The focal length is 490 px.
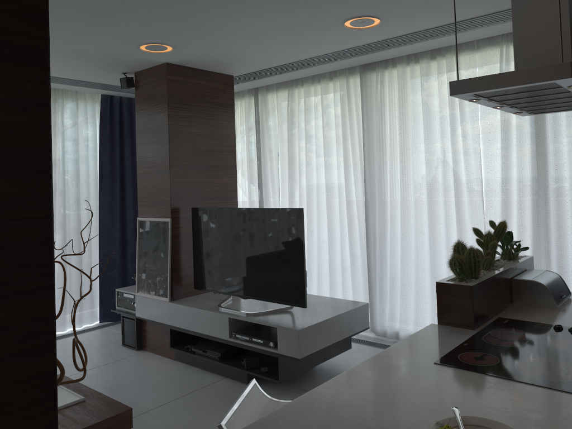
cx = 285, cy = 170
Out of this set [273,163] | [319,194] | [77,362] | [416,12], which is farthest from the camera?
[273,163]

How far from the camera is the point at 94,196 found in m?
5.50

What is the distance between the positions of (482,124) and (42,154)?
4.07 m

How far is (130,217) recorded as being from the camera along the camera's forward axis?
5.78m

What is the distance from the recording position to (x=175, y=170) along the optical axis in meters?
4.28

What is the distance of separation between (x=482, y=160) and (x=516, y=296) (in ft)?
5.07

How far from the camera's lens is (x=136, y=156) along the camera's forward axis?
5.84 meters

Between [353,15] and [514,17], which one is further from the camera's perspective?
[353,15]

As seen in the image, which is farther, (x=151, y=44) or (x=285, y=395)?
(x=151, y=44)

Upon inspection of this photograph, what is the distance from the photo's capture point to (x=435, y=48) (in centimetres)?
412

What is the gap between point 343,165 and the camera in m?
4.81

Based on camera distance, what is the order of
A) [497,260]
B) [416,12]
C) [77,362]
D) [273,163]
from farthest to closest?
1. [273,163]
2. [77,362]
3. [416,12]
4. [497,260]

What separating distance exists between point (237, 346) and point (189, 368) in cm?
65

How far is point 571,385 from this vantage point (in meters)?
1.63

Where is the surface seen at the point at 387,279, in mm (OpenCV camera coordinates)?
(940, 1006, 4550)

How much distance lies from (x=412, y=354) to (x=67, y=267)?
4323mm

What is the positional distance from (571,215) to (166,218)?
3.18 meters

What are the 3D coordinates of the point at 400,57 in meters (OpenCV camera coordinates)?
(1.03, -1.02, 4.43)

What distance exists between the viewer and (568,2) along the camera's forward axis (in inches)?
89.2

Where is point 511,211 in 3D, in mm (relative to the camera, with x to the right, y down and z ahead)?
(1748, 318, 3827)

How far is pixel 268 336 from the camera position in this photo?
3.51 m

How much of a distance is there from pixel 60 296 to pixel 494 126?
4521mm

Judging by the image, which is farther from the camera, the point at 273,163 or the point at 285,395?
the point at 273,163
